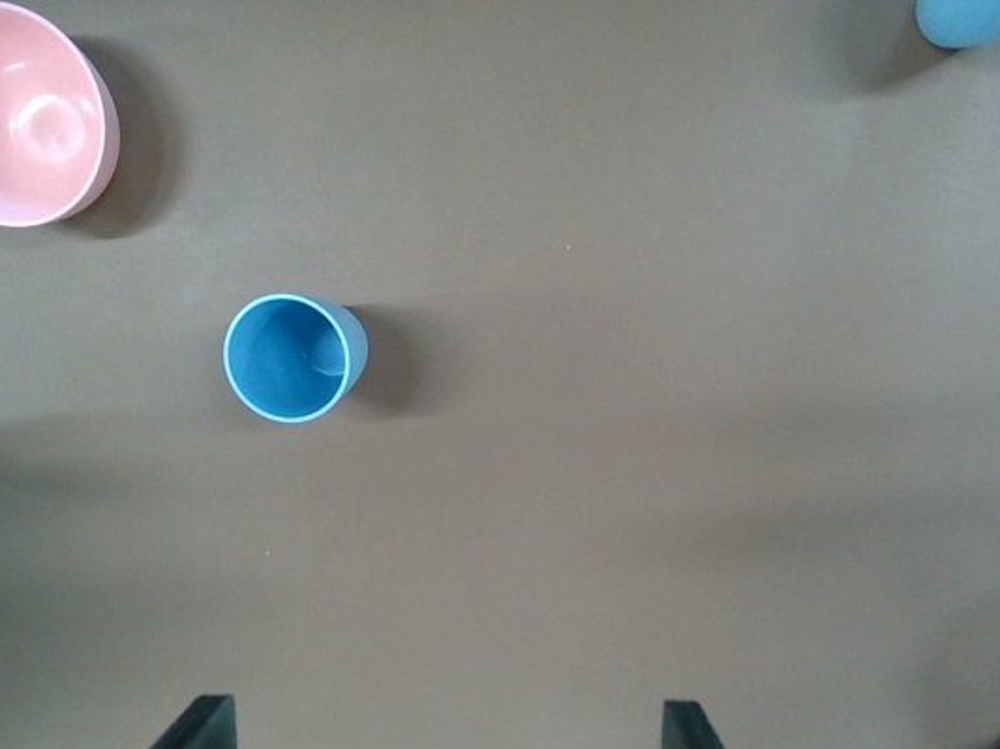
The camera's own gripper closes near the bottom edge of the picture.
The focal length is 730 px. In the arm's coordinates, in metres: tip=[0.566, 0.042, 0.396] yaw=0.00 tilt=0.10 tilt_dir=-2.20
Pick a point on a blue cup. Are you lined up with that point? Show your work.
Blue cup: pixel (297, 351)
Spot straight below the gripper: (515, 428)
Gap right in the picture ~ -0.160 m
Gap up in the picture ~ 0.061 m
Picture right, in the arm's axes = (cos(yaw), sin(yaw)) = (cos(0.00), sin(0.00)) = (1.000, 0.000)
Picture up, in the arm's axes = (-sin(yaw), cos(yaw)) = (0.000, 1.000)
Move = gap right * picture right + gap up * picture up = -0.160 * (1.000, 0.000) + 0.061 * (0.000, 1.000) = (-0.160, 0.061) m
New position = tip + move = (0.566, 0.042) + (-0.160, 0.061) = (0.406, 0.103) m
Length of the move = sqrt((-0.160)**2 + 0.061**2) = 0.171 m
Lined up (within 0.02 m)? 0.171 >= 0.02, so no
